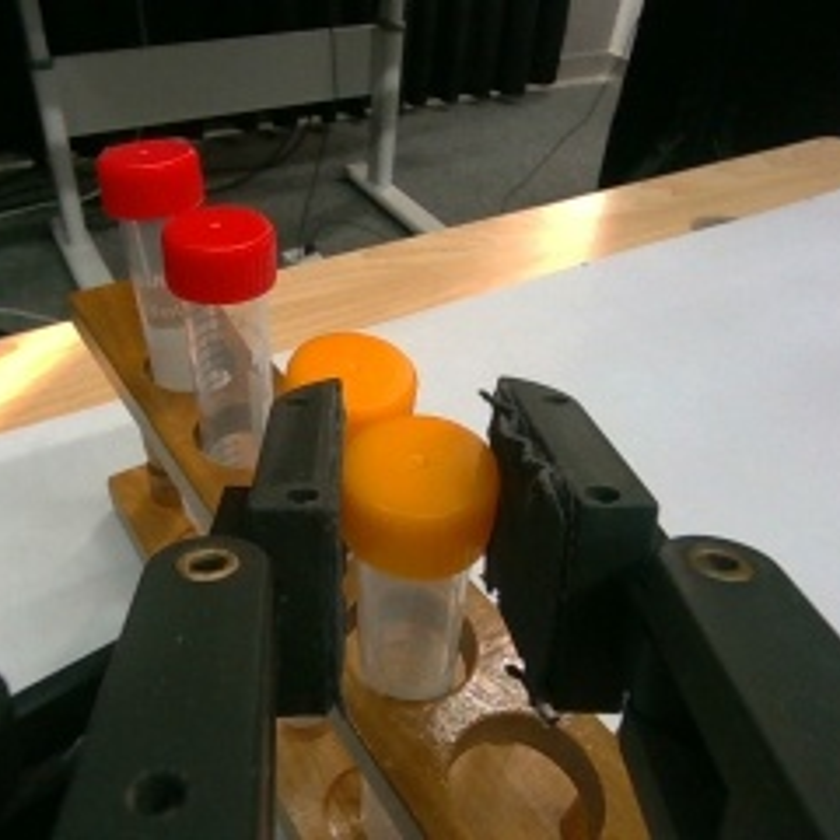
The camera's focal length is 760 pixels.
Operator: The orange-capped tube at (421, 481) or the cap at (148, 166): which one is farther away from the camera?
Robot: The cap.
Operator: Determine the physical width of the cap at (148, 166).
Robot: 21 mm.
